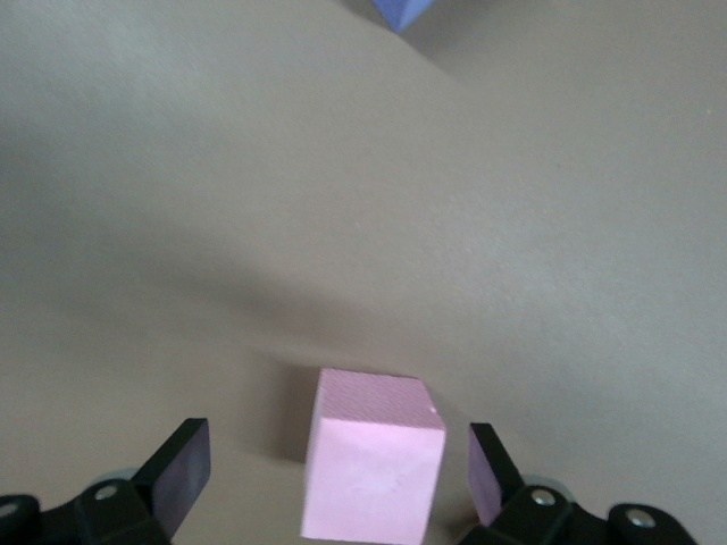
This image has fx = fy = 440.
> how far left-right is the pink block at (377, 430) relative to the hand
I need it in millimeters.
right 15 mm
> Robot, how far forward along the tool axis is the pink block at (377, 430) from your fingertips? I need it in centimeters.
4 cm
